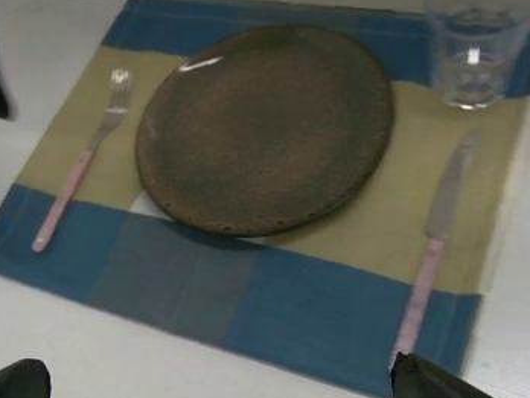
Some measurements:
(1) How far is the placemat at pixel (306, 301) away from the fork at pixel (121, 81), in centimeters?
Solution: 33.8
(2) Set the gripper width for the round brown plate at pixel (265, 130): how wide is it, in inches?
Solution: 9.3
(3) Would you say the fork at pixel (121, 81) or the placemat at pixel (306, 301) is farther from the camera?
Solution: fork
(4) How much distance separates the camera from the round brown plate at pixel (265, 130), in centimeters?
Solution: 56.1
